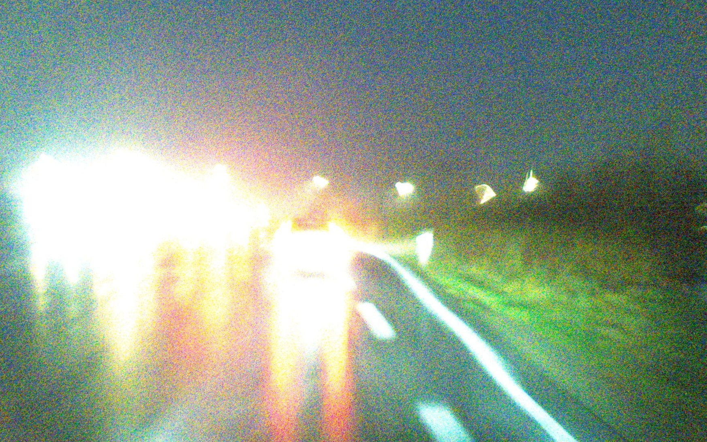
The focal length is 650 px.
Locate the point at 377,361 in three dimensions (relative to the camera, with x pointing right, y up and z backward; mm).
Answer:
(249, -1406, -6910)

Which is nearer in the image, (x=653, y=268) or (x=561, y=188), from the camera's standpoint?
(x=653, y=268)

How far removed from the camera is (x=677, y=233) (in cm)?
1358

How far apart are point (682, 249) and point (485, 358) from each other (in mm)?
9534

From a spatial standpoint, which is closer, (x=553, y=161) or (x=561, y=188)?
(x=561, y=188)

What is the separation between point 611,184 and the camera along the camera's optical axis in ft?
48.4

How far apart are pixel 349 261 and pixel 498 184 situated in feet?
47.7

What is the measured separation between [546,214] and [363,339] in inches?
608

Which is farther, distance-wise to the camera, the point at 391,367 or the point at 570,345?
the point at 570,345

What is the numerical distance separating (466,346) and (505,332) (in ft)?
5.47

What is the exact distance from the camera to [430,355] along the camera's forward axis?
23.6ft

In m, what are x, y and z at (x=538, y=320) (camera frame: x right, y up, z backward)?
(2.84, -1.46, -10.12)

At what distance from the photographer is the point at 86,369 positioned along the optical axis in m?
6.53

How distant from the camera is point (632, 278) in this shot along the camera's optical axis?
47.3ft

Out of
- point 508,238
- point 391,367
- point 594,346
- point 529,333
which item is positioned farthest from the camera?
point 508,238

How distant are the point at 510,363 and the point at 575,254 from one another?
519 inches

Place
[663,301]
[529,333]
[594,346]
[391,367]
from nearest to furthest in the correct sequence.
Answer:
[391,367] → [594,346] → [529,333] → [663,301]

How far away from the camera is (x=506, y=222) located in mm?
25738

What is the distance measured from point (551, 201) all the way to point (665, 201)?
8.16 meters

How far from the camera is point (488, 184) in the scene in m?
30.1

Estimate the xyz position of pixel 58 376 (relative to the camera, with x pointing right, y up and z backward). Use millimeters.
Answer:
(-2763, -1387, -6109)

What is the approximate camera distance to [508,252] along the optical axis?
2343cm

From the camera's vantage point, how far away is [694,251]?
13.2m
